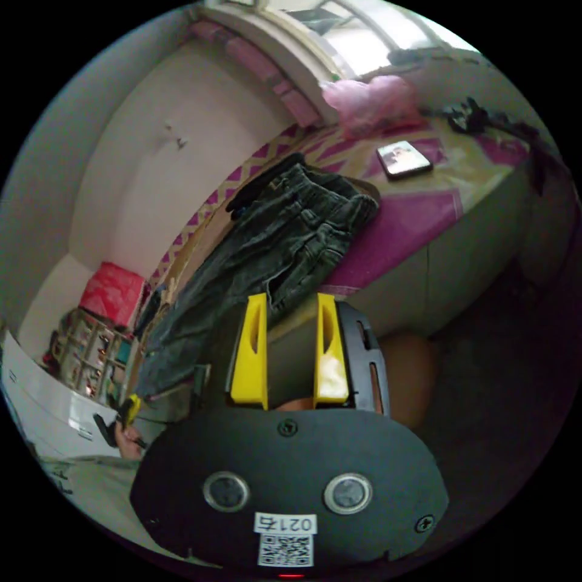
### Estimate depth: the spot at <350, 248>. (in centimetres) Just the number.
27.9

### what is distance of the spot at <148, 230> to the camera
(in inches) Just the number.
83.2

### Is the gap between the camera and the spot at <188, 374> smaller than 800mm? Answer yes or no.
yes

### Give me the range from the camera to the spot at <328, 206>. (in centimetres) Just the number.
29.8

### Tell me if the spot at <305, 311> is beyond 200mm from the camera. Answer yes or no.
yes

